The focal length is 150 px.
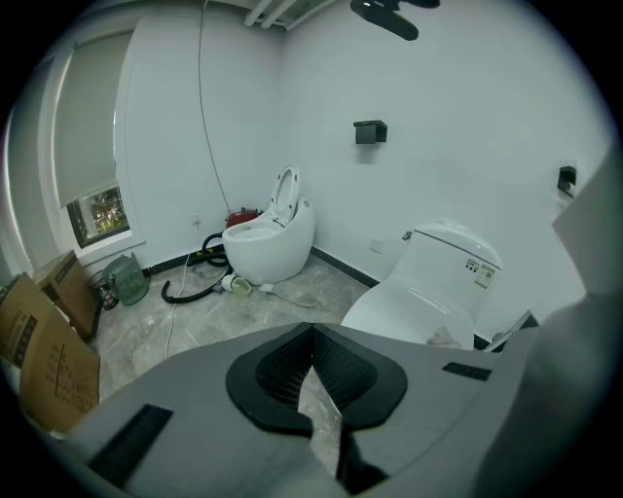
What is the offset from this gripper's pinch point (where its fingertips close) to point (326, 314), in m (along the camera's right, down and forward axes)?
(0.092, 0.373, 0.759)

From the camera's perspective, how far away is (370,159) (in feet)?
2.680

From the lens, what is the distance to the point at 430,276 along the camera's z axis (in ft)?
1.526

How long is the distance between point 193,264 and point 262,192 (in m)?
1.045

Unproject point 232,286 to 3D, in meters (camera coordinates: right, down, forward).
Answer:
(-0.539, 0.270, 0.915)

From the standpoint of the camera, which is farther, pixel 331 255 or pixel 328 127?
pixel 331 255

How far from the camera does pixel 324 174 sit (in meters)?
1.123

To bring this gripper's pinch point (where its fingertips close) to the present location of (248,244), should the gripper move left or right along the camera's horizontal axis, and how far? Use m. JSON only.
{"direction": "left", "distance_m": 0.381}

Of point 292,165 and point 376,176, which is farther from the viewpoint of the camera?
point 292,165

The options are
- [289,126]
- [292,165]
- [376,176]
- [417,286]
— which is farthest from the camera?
[289,126]

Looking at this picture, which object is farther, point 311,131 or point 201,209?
point 201,209

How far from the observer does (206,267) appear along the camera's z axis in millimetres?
1223

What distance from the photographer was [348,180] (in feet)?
3.246

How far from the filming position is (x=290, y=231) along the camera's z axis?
0.937m

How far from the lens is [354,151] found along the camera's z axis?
2.856ft

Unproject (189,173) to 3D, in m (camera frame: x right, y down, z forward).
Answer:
(-1.100, -0.670, 1.015)

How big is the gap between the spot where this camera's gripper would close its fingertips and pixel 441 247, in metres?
0.576

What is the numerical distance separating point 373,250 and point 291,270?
63.2 cm

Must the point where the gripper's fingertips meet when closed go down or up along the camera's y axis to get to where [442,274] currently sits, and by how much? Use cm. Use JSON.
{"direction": "down", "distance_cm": 5.0}

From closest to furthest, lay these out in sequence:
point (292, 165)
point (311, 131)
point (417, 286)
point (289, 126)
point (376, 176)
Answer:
point (417, 286), point (376, 176), point (292, 165), point (311, 131), point (289, 126)

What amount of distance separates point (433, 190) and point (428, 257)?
0.427 meters

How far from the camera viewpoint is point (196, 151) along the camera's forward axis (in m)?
0.972

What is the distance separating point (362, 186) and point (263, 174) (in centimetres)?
110.3

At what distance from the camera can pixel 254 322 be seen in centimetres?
78.6

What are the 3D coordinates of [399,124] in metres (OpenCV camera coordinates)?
(0.505, -0.703, 0.605)

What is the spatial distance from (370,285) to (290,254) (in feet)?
2.214

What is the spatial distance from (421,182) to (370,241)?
51.5 cm
